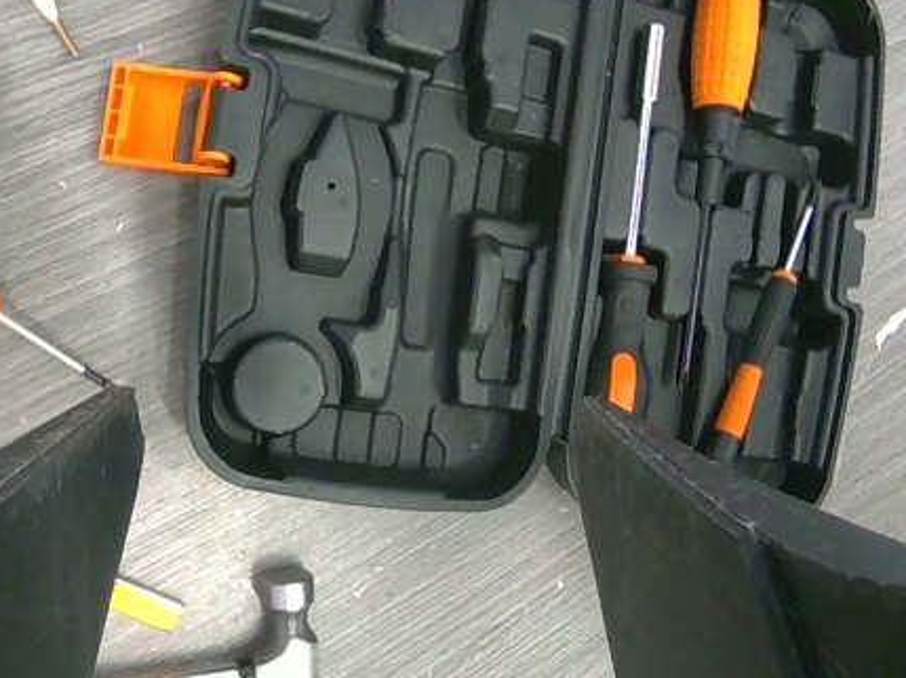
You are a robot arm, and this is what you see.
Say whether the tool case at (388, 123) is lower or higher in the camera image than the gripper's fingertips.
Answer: higher
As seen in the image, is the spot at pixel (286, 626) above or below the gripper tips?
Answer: below
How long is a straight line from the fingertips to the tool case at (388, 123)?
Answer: roughly 199 millimetres
